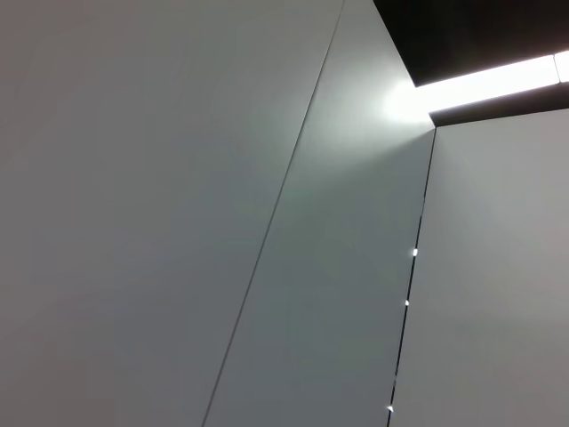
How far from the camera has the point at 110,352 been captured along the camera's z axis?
0.450 meters

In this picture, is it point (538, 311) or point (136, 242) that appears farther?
point (538, 311)

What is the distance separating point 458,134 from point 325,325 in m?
0.638

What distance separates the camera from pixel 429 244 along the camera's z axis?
3.476 ft

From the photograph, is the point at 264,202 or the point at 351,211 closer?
the point at 264,202

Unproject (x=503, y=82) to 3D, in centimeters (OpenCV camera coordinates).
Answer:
(110.8, -65.9, 269.3)

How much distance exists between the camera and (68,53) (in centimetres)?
43.4

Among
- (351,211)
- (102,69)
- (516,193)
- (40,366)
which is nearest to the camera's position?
(40,366)

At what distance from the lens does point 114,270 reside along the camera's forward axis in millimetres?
458

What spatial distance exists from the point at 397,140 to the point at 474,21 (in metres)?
1.612

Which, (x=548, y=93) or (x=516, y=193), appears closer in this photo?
(x=516, y=193)

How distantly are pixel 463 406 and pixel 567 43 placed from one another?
6.707ft

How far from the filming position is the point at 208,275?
0.555 metres

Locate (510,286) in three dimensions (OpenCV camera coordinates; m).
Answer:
(0.388, 0.117, 0.913)

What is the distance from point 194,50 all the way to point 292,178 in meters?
0.215

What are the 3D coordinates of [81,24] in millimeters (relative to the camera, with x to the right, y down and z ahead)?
(-161, -156, 447)

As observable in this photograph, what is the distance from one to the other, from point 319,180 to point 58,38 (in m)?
0.415

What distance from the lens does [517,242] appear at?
0.955 meters

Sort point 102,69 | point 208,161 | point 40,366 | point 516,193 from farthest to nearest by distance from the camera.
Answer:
point 516,193
point 208,161
point 102,69
point 40,366

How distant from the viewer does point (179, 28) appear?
540mm

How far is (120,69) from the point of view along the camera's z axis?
47.6 cm

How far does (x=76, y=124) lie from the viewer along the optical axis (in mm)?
436

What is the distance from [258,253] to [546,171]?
656 mm
